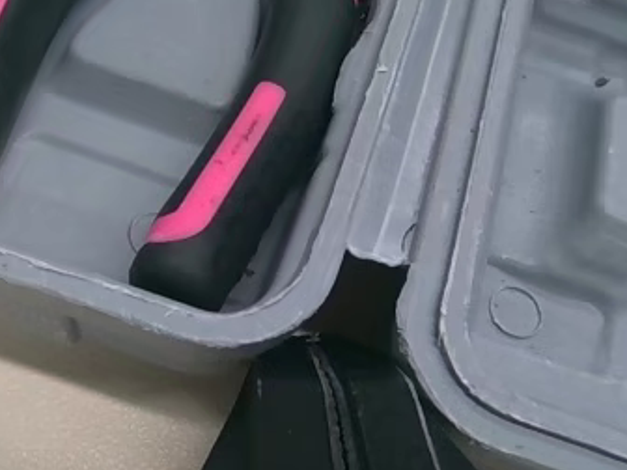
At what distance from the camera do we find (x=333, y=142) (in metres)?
0.091

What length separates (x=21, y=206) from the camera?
0.096m

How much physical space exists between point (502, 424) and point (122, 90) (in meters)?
0.069

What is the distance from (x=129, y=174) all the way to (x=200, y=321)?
3.2cm

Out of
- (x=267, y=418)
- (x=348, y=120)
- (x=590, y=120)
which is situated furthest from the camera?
(x=590, y=120)

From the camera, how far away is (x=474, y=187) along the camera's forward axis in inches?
3.45

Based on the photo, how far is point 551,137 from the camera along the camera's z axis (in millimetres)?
118

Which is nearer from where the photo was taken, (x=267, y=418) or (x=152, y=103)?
(x=267, y=418)

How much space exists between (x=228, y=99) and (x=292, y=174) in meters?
0.021

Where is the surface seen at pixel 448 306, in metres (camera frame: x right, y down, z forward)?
(0.014, 0.008, 0.080)

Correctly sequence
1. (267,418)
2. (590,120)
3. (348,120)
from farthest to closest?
(590,120)
(348,120)
(267,418)

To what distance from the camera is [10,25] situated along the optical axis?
9.3cm

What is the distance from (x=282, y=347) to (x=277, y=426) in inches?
0.59

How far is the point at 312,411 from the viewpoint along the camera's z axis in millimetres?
71

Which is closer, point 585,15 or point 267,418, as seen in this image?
point 267,418

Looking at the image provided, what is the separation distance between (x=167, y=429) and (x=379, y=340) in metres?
0.030

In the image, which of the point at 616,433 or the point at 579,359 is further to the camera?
the point at 579,359

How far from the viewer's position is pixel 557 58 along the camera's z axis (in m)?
0.127

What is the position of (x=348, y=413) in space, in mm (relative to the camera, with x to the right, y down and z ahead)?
(3, 18, 72)

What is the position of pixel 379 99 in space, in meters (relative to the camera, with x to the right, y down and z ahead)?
(0.008, -0.016, 0.093)

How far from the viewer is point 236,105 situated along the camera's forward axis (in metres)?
0.095

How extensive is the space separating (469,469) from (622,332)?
4.6 cm

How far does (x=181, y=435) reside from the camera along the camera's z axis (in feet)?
0.305
